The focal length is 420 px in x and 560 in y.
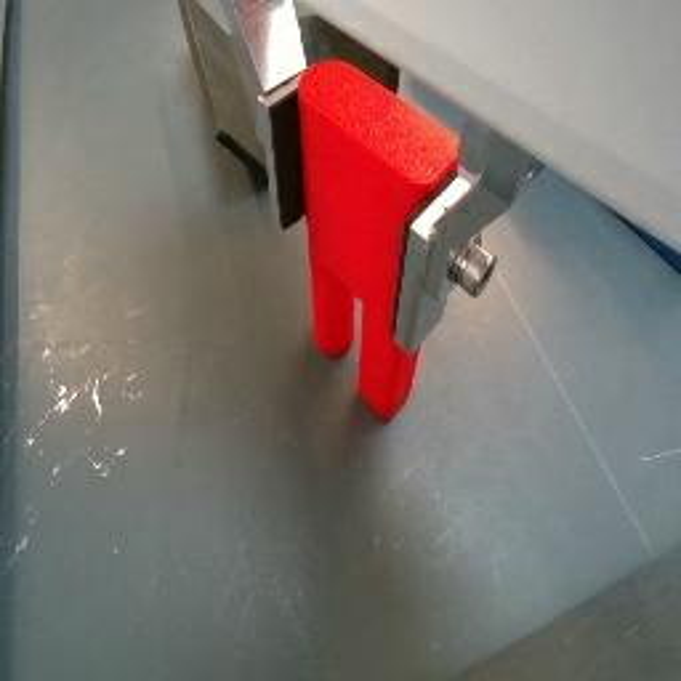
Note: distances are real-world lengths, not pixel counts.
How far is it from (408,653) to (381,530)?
3.4cm

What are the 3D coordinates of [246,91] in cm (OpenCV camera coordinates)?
(-5.7, -12.3, 27.3)

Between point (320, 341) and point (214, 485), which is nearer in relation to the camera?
point (214, 485)

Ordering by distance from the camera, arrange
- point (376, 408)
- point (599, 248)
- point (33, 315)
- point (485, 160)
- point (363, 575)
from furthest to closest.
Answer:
1. point (599, 248)
2. point (33, 315)
3. point (376, 408)
4. point (363, 575)
5. point (485, 160)

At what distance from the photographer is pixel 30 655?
0.149 meters

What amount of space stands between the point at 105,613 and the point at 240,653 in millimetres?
53

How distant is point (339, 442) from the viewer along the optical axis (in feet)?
0.608

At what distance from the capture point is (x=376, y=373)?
17.4 centimetres

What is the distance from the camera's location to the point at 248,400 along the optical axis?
19.2 centimetres

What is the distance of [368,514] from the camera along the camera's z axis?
173mm

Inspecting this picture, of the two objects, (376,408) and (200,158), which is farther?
(200,158)

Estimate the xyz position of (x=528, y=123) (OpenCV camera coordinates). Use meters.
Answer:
(0.033, -0.027, 0.069)

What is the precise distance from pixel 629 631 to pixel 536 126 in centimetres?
14.5

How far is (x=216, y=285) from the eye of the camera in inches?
8.57

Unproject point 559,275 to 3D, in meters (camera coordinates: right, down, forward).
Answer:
(0.125, -0.027, 0.228)

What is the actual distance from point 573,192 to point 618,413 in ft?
0.370

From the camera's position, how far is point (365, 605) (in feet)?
0.522

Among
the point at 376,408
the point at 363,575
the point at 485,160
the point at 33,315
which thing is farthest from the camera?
the point at 33,315

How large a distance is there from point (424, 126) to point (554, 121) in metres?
0.056

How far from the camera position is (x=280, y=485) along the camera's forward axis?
0.177 metres

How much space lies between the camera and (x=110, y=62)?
0.295 meters

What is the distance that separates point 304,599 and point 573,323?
0.552 feet

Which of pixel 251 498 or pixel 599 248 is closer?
pixel 251 498
